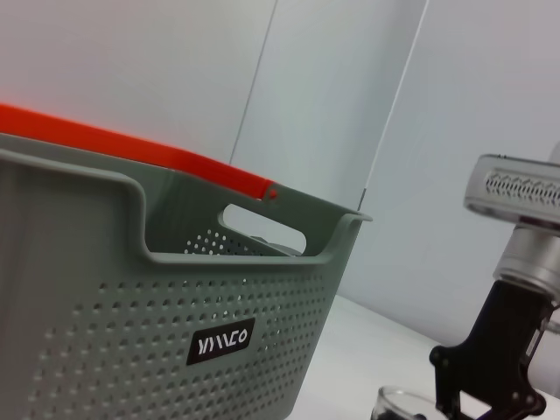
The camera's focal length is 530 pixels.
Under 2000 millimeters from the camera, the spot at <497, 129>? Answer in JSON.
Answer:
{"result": true}
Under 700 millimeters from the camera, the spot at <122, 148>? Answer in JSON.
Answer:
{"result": true}
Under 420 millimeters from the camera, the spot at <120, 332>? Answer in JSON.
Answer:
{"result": true}
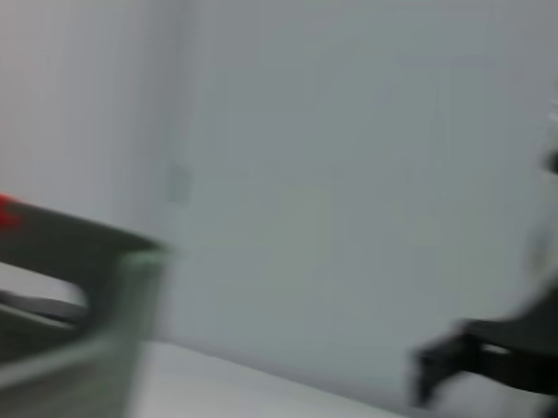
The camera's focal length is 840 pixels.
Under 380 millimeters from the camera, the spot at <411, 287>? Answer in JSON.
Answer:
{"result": false}
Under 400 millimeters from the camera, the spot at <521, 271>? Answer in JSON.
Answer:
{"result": false}
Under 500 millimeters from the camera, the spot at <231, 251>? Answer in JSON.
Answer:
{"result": false}
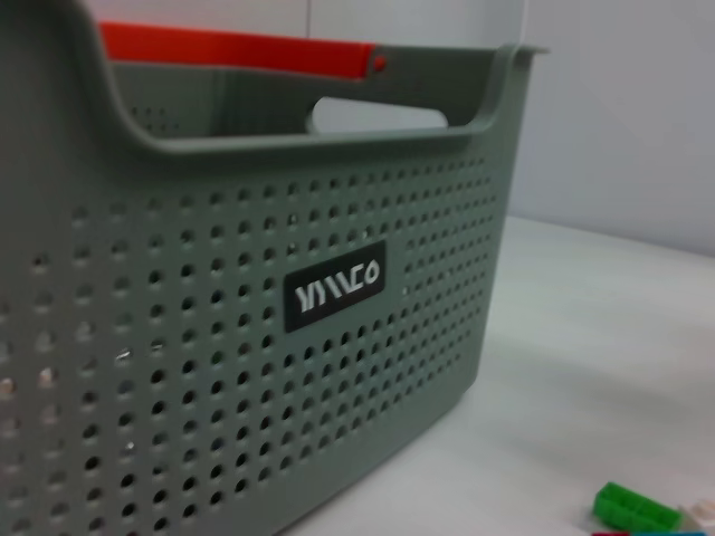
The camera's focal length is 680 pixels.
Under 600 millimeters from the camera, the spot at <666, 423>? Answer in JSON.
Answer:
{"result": true}
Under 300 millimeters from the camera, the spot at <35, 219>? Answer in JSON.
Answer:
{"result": true}
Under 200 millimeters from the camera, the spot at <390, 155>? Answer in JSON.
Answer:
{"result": false}
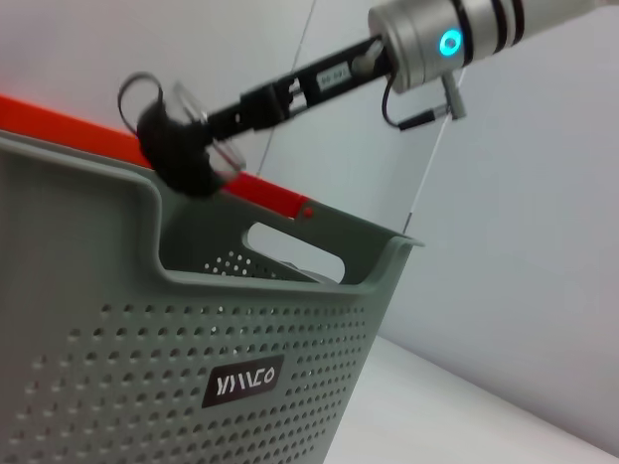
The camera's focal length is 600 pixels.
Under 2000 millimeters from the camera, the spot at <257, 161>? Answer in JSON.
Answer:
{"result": true}
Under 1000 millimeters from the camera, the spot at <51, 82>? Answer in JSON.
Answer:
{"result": true}
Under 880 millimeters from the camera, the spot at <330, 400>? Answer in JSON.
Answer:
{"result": true}
